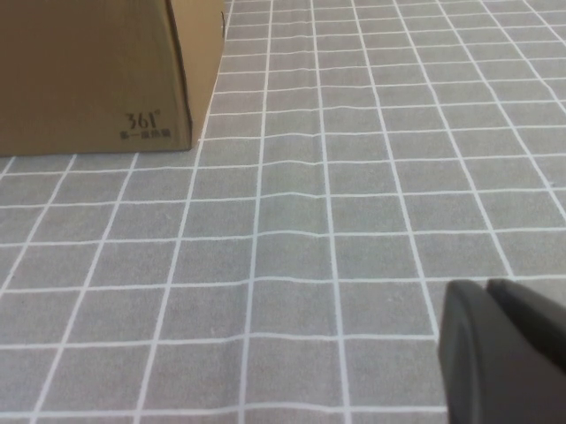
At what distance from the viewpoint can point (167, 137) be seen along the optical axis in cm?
39.8

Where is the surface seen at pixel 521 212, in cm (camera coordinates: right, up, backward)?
(15.4, 0.4, -33.7)

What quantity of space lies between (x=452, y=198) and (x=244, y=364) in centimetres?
18.1

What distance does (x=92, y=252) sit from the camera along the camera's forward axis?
0.329 metres

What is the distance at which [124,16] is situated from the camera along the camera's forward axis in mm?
336

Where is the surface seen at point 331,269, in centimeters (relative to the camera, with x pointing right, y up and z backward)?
(3.2, -3.0, -30.7)

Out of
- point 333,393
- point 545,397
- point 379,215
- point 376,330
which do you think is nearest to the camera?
point 545,397

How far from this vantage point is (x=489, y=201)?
0.347 metres

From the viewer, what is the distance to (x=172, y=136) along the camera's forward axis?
0.397 m

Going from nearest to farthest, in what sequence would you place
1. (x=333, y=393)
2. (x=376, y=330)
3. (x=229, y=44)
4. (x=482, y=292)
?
(x=482, y=292) < (x=333, y=393) < (x=376, y=330) < (x=229, y=44)

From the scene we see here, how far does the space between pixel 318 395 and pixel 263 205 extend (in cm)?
14.4

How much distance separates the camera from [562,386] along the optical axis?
3.18 inches

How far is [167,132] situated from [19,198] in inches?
4.43

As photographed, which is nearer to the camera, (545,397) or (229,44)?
(545,397)

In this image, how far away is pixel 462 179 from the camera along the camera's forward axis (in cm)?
36.6

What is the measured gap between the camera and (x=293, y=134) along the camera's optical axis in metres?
0.421

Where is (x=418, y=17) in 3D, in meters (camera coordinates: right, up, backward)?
(0.156, 0.220, -0.587)

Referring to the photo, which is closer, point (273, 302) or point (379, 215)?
point (273, 302)

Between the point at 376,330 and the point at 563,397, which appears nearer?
the point at 563,397

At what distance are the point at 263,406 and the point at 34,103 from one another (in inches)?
10.66

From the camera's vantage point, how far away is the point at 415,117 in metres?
0.432

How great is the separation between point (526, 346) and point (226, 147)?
34.0 centimetres

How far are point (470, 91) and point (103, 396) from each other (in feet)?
1.230
